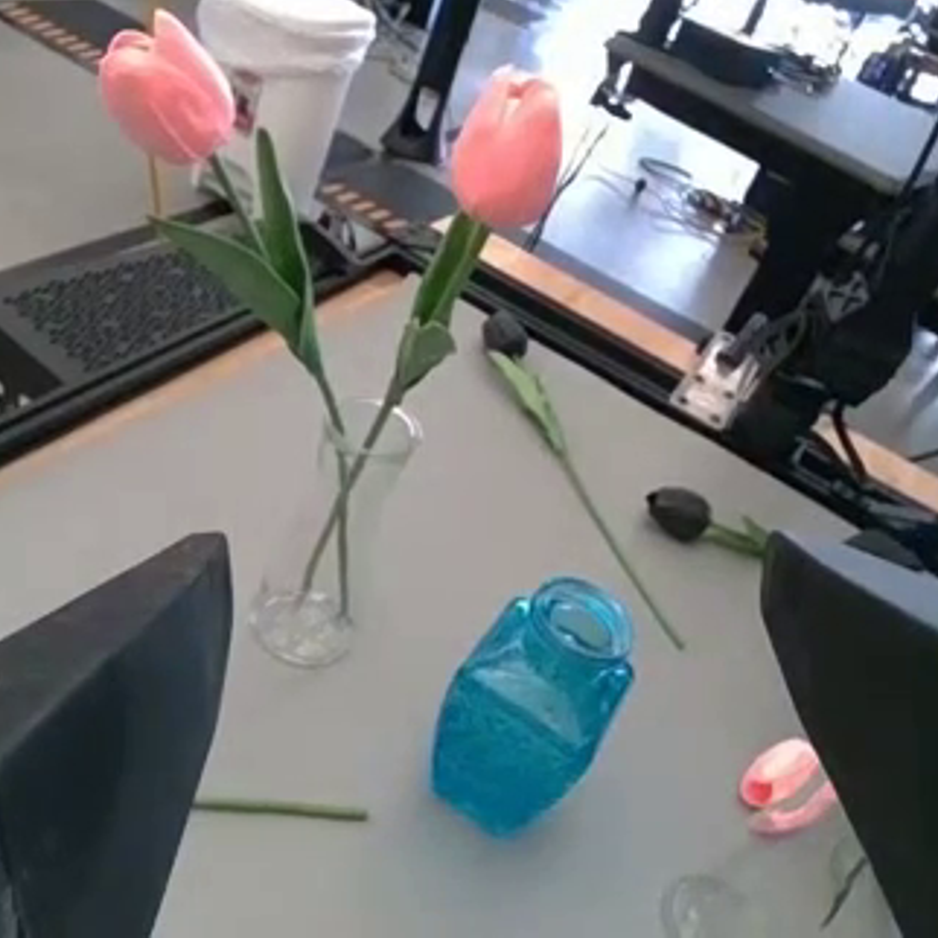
(1) Is it a mistake to try to cover the blue vase located at 546,677 with a cloth cut exactly to the outline of the pink tulip located at 161,80?
Solution: Yes.
(2) Of the blue vase located at 546,677 or the pink tulip located at 161,80, which one would someone be wrong to call the one on the left in this photo?
Solution: The blue vase.
(3) If the pink tulip located at 161,80 were laid flat and centered on top of the blue vase located at 546,677, would it overhang the edges?
Solution: No.
(4) Suppose a calibration error shifted a marker from the pink tulip located at 161,80 to the blue vase located at 546,677. In which direction is the shift, left or right?
Solution: Right.
